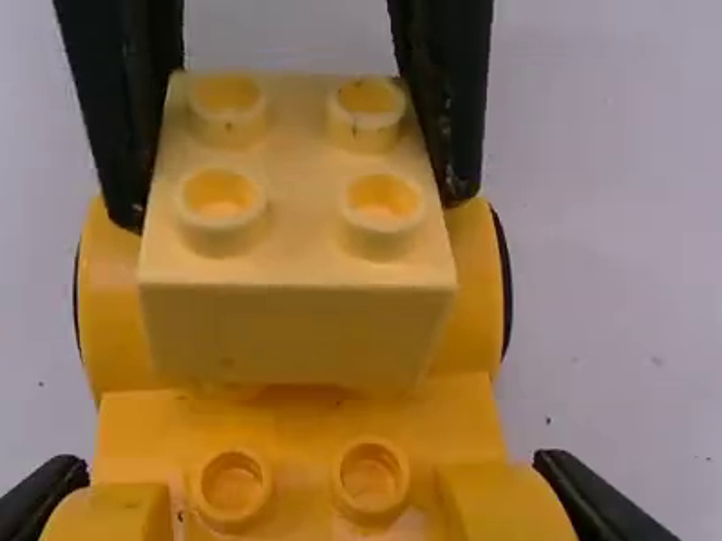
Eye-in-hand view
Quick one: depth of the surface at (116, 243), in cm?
About 9.2 centimeters from the camera.
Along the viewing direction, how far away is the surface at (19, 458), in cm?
Roughly 10.7 centimeters from the viewpoint.
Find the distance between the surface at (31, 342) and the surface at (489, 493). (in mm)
I'd say 82 millimeters.
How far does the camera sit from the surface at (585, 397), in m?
Close to 0.119 meters.
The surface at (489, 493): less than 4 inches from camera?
Yes
